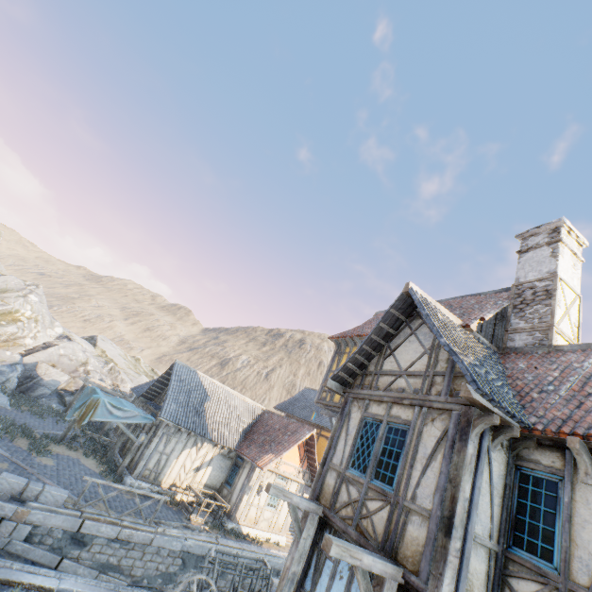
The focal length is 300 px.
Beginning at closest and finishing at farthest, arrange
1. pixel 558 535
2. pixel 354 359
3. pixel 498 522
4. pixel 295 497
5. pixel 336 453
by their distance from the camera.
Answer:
1. pixel 558 535
2. pixel 498 522
3. pixel 295 497
4. pixel 336 453
5. pixel 354 359

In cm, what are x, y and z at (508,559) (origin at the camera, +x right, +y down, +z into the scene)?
(347, 431, 488)

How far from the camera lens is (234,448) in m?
18.1

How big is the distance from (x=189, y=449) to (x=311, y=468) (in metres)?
7.49

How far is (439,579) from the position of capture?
4.50 m

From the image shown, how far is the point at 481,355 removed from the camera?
295 inches

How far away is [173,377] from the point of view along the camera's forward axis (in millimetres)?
17935

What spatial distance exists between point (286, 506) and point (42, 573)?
1340 cm

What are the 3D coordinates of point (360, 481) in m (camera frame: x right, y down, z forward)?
(1.45, 4.19, 6.76)

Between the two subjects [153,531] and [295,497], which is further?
[153,531]

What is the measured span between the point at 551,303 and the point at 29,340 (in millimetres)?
32773

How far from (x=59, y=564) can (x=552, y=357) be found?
1617 centimetres

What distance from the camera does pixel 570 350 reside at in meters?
7.61

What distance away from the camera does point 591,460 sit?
15.2 feet

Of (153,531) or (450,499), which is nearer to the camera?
(450,499)

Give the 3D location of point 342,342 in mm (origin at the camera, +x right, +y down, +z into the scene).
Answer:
(2087, 2111, 13561)

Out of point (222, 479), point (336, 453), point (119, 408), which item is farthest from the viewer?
point (222, 479)

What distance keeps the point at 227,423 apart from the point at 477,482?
655 inches

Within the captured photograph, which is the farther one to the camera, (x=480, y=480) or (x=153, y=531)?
(x=153, y=531)

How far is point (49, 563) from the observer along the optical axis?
9.70 metres

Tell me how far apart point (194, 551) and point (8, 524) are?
22.2ft

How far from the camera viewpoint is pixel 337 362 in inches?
528

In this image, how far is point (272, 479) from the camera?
17458 millimetres
